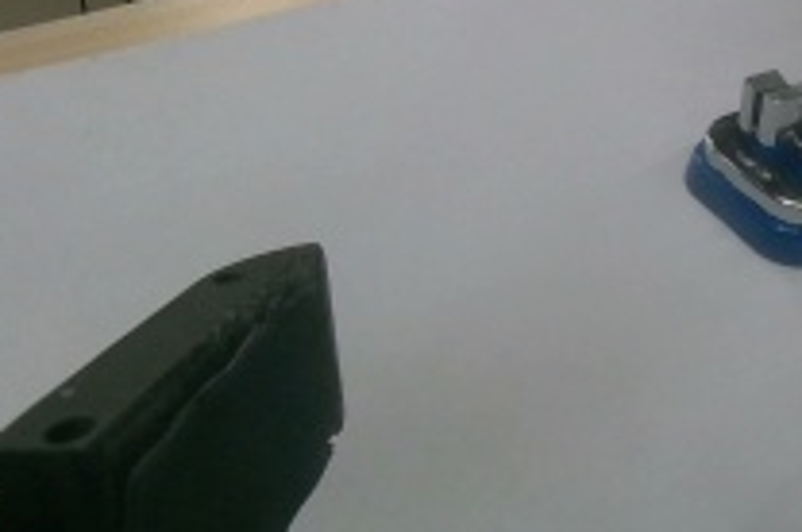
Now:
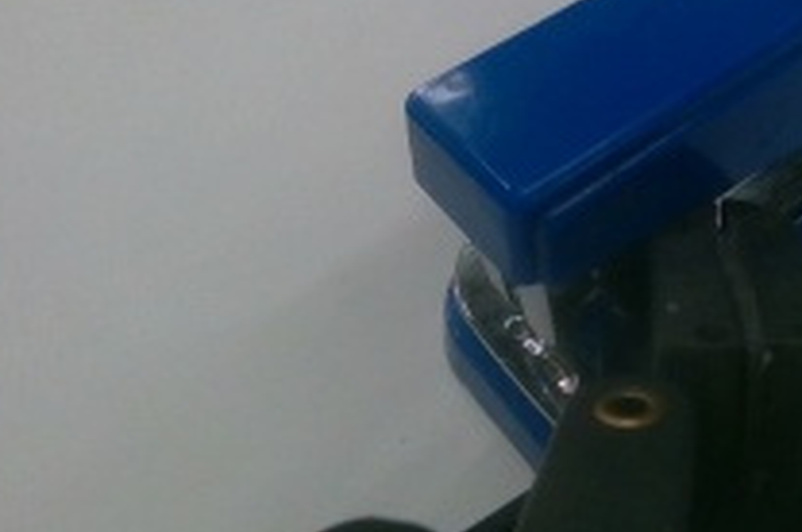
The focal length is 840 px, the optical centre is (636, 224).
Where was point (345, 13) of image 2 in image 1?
[610, 40]
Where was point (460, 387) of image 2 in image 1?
[692, 202]
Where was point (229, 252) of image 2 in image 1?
[557, 135]
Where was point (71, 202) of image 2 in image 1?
[461, 103]
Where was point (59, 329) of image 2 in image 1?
[467, 154]
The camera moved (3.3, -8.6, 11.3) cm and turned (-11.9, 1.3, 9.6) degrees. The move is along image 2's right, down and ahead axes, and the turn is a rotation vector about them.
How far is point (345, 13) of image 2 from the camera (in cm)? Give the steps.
Match in image 1: (610, 40)
Lens distortion: small
Without the rotation = (610, 40) rotated by (11.9, -1.3, -9.6) degrees = (541, -145)
Disparity in x = 541 - 345 = 196 px
Pixels from centre = 541 - 636 = -95 px
Depth = (focal length * move right - pixels from centre * move ahead) / disparity = (840 * 3.3 - (-95) * 11.3) / 196 = (2772 - (-1073.5)) / 196 = 3845.5 / 196 = 19.6 cm
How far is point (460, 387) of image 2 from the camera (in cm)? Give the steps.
Match in image 1: (692, 202)
Lens distortion: small
Without the rotation = (692, 202) rotated by (11.9, -1.3, -9.6) degrees = (655, 17)
Disparity in y = 17 - 387 = -370 px
Pixels from centre = 17 - 224 = -207 px
Depth = (focal length * move down - pixels from centre * move ahead) / disparity = (840 * (-8.6) - (-207) * 11.3) / (-370) = (-7224 - (-2339.1)) / (-370) = -4884.9 / (-370) = 13.2 cm
